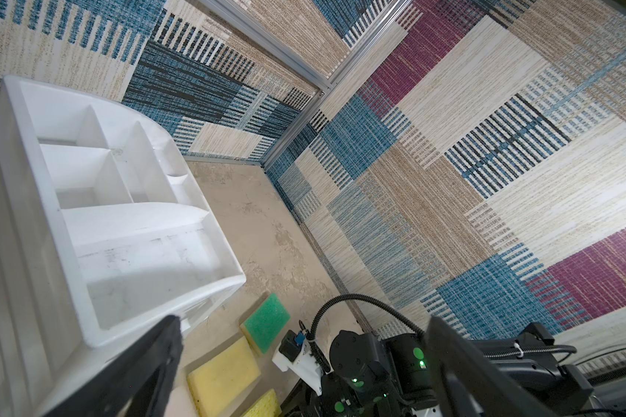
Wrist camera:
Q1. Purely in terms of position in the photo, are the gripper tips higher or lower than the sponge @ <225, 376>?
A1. higher

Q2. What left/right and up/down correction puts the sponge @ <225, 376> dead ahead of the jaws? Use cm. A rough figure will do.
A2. 14 cm left and 37 cm down

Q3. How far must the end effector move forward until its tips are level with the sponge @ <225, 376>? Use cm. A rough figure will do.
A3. 18 cm

